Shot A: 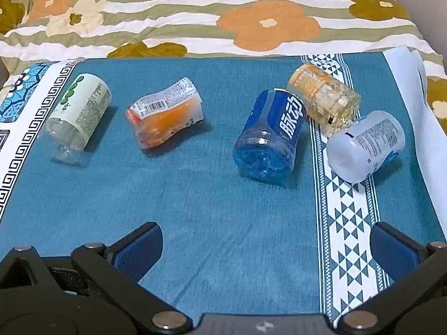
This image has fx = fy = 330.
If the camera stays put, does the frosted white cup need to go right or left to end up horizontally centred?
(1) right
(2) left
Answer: (2)
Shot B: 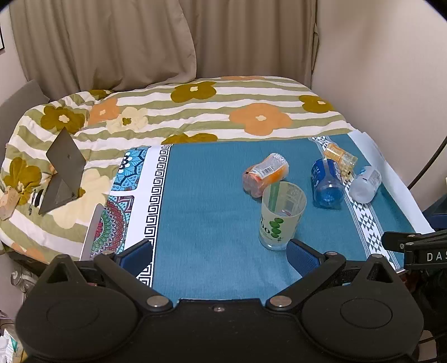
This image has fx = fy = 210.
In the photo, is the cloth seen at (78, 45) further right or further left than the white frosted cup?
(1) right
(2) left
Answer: (2)
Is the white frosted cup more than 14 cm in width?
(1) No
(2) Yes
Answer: (1)
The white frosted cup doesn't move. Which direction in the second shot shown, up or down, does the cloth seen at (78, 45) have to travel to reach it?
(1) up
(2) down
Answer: (2)
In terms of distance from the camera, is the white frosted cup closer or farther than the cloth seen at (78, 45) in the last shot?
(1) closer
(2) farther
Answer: (1)
